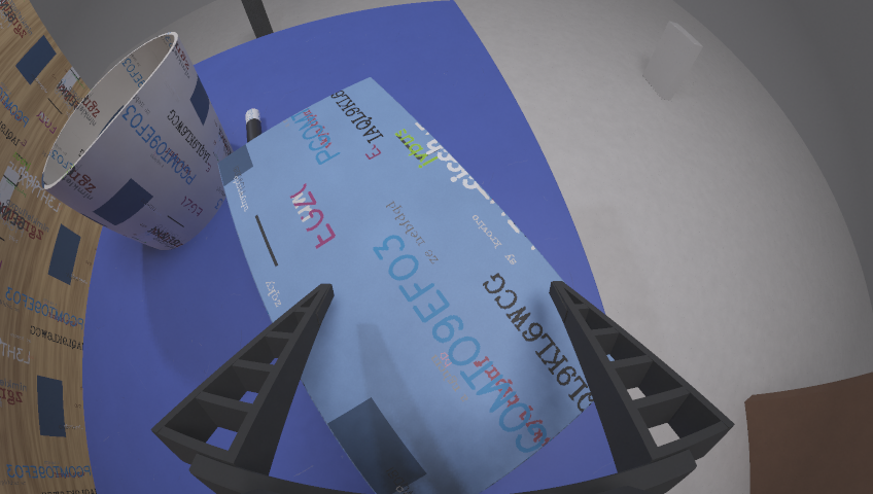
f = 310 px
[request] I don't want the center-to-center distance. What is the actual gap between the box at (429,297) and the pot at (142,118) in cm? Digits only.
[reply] 6
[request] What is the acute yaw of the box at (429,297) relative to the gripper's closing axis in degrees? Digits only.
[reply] 55
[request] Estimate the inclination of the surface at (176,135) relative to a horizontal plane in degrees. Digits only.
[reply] 85
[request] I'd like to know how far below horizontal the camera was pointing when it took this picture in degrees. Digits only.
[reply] 66
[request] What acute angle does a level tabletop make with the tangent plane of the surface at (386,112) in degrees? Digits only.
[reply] 0
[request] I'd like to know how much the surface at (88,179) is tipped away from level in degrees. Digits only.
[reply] 88
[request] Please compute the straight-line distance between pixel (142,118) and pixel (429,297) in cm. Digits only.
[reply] 23
